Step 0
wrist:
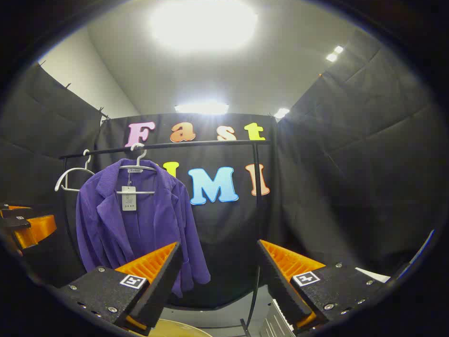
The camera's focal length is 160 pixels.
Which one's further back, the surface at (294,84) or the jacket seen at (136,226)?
My answer is the surface at (294,84).
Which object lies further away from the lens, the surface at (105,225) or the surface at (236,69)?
My answer is the surface at (236,69).
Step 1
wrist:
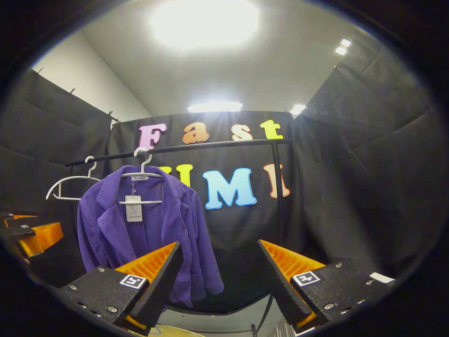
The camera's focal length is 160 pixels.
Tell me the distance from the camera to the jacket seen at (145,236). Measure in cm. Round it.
Roughly 39 cm.
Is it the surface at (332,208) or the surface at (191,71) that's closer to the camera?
It's the surface at (332,208).
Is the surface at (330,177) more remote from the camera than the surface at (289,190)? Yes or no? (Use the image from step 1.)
No.
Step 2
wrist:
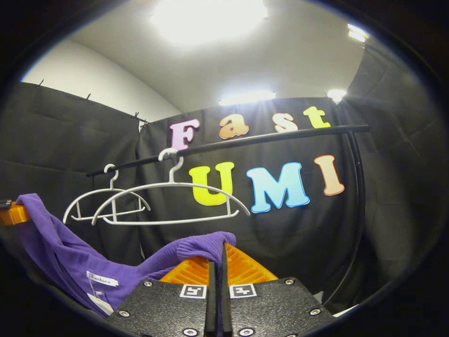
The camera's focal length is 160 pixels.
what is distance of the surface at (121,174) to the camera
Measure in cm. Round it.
97 cm.
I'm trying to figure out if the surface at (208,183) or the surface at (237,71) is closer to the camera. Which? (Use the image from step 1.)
The surface at (208,183) is nearer the lens.
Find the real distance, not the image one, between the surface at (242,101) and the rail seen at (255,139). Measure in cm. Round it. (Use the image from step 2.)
It comes to 109 cm.
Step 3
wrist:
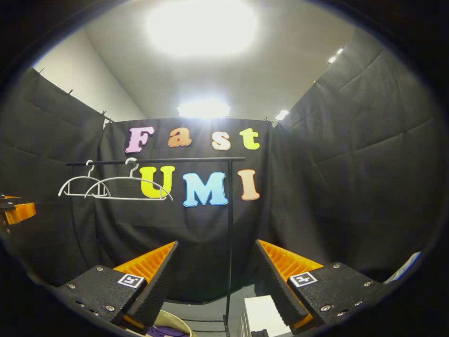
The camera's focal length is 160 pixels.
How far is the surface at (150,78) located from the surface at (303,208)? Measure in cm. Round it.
They're about 292 cm apart.
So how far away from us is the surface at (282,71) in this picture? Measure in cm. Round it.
Maybe 193 cm.
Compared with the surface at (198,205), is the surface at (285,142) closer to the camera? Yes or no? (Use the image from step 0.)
No.
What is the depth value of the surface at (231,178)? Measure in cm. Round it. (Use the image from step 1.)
105 cm from the camera.
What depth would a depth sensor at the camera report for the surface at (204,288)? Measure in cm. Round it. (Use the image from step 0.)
About 77 cm from the camera.
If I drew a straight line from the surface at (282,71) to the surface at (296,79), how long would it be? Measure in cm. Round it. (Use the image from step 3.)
Close to 35 cm.
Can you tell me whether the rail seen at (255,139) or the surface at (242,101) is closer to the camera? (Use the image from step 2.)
The rail seen at (255,139).
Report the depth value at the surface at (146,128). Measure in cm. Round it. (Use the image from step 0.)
123 cm, roughly.
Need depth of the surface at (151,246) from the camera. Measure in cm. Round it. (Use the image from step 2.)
I'd estimate 84 cm.
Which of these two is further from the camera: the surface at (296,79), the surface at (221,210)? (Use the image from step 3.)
That would be the surface at (296,79).
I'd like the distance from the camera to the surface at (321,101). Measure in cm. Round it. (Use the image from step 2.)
I'd say 103 cm.
